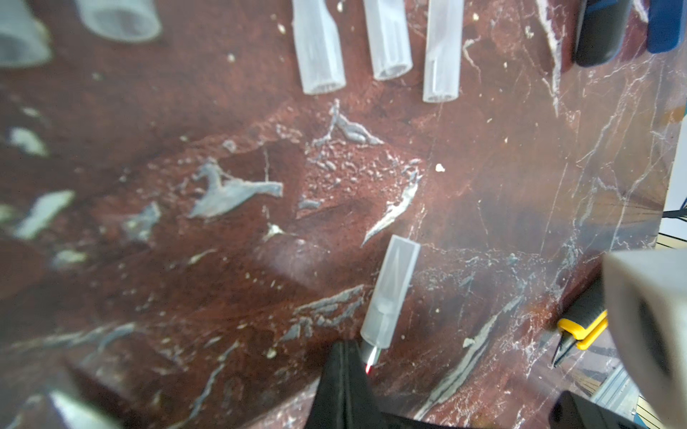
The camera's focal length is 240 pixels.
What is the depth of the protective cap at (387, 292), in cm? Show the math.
Actual size ≈ 1.3 cm
Edge pixels: (375, 288), (404, 298)
Apparent size = √((404 − 375)² + (298 − 288)²) = 31 px
Distance = focal length × actual size ÷ apparent size = 240 × 1.3 ÷ 31 = 10.1 cm
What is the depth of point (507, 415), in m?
0.18
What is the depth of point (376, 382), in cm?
11.2
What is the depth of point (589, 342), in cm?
19.0
